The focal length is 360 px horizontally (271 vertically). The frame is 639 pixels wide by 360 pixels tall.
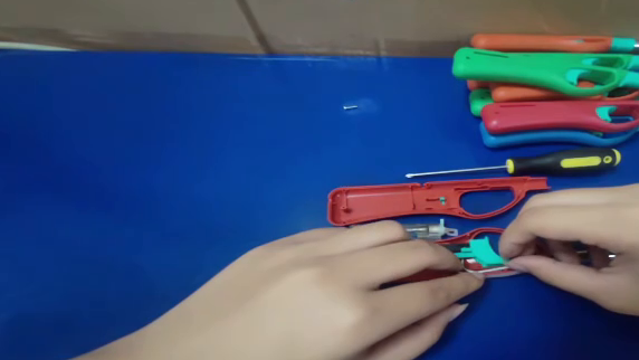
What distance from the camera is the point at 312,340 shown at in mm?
125

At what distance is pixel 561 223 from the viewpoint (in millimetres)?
129

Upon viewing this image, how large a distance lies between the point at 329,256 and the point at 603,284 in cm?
12.5

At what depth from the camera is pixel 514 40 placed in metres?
0.29

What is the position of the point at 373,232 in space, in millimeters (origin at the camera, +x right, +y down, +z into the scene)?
(22, 31, 163)

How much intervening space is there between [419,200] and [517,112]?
11.2 cm

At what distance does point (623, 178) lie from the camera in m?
0.21

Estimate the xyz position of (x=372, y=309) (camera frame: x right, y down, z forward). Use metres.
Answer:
(0.017, 0.062, 0.127)

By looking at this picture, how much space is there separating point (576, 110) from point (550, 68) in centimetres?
4.7

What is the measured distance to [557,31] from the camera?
0.29m

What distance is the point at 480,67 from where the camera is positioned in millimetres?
250

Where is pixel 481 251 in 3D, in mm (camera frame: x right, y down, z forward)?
(91, 56, 194)

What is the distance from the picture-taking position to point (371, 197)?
0.812ft

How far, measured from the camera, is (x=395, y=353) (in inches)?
5.88

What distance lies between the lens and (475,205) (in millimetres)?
227
